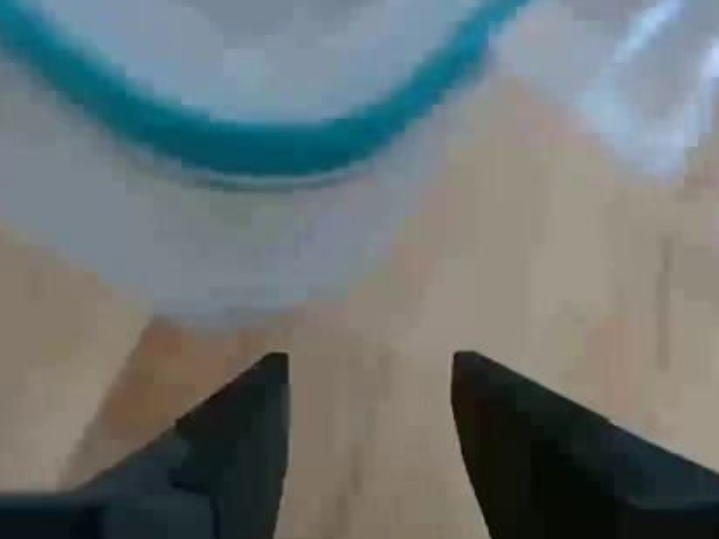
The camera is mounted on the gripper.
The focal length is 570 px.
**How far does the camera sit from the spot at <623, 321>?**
18.8 centimetres, roughly.

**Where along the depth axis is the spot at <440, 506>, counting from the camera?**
Around 13.9 centimetres.

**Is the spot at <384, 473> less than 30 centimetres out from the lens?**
Yes

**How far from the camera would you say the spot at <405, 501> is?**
That's 13.7 centimetres.

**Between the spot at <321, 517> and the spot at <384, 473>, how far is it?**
My estimate is 1.9 centimetres.

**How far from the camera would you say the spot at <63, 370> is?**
13.8 centimetres from the camera.

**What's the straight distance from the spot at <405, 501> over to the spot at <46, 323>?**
It comes to 10.3 centimetres.

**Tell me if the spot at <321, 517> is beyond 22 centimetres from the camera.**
No

